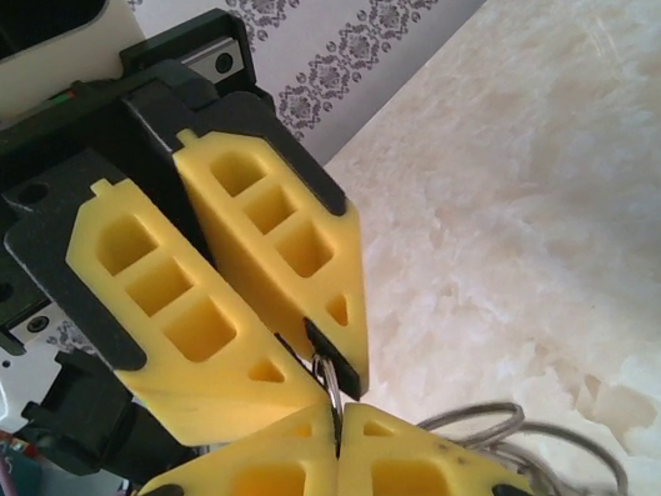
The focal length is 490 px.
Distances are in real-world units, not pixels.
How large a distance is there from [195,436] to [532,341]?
0.253 meters

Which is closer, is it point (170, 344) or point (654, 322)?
point (170, 344)

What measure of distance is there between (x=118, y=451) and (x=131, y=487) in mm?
115

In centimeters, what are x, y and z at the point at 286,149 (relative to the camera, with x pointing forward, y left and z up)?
(11.5, 1.0, 2.3)

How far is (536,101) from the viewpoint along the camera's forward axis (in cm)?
44.6

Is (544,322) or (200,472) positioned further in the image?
(544,322)

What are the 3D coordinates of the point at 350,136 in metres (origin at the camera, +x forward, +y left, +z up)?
(0.739, -0.030, 0.167)

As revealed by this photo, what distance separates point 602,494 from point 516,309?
4.80 inches

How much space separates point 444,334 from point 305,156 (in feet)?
0.871

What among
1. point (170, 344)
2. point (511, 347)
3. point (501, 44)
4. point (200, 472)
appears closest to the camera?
point (200, 472)

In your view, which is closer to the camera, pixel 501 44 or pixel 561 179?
pixel 561 179

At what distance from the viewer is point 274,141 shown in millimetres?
115

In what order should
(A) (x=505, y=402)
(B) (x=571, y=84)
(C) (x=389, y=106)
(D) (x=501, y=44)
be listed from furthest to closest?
1. (C) (x=389, y=106)
2. (D) (x=501, y=44)
3. (B) (x=571, y=84)
4. (A) (x=505, y=402)

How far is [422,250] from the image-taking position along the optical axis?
0.428m

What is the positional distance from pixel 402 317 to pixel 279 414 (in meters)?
0.308

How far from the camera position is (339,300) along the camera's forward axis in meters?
0.103

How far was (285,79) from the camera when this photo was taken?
2.241 feet

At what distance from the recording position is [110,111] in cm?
11.5

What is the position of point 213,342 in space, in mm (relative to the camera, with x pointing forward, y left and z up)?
(98, 23, -19)

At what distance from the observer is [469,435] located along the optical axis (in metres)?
0.288

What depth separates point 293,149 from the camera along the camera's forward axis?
115mm

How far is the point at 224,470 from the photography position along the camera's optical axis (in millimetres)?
68

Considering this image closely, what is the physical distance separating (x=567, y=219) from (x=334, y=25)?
0.469 m
